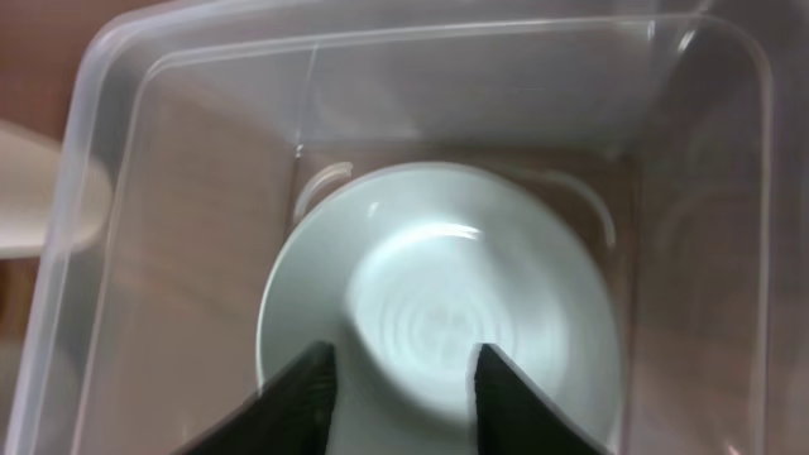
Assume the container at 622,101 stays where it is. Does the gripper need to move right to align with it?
yes
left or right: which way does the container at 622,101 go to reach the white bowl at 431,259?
left
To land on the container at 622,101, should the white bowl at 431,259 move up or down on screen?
up
